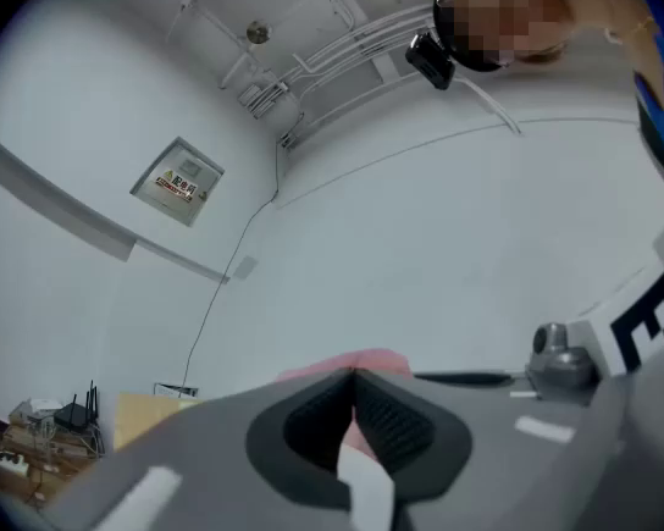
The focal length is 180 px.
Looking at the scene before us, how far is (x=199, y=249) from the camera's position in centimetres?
112.5

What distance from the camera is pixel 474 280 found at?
45.7 cm

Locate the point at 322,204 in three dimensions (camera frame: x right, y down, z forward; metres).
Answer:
(-0.059, -0.376, 1.110)

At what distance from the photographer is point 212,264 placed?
1184 mm

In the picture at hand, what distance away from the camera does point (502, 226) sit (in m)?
0.455

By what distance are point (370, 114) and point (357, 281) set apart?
1.495 meters

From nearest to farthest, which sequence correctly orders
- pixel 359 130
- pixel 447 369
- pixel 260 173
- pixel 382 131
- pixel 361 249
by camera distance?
pixel 447 369, pixel 361 249, pixel 382 131, pixel 359 130, pixel 260 173

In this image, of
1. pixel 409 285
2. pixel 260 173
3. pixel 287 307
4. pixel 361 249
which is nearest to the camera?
pixel 409 285

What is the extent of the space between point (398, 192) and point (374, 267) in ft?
1.265

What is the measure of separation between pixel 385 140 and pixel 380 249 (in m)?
0.804

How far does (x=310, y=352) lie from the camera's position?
704 millimetres

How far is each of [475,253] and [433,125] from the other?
86.3cm

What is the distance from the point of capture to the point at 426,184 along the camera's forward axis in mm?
706

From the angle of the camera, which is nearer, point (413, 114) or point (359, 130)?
point (413, 114)

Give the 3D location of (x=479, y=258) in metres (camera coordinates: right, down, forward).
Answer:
(0.452, -0.028, 0.471)

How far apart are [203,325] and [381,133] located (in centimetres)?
176.3

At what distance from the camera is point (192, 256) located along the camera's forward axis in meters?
1.081

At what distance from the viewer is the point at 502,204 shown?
0.477m

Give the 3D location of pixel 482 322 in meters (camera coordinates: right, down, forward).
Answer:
(0.411, 0.155, 0.397)

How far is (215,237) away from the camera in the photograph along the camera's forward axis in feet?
4.009

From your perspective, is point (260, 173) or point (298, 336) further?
point (260, 173)

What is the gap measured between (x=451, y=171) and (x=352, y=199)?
50.5 cm
